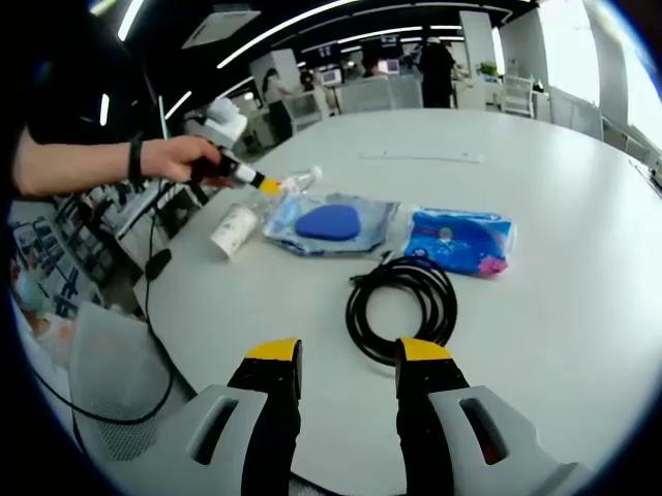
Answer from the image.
[INFO] nearer to lens (point 487,193 / point 334,162): Point 487,193.
[INFO] measured distance point 455,217 to the white paper cup at 232,229: 32.8 cm.
[INFO] point 378,155 z distance from camera: 50.1 cm.
[INFO] closer to viewer the white paper cup at 232,229 vs point 251,304: Point 251,304.
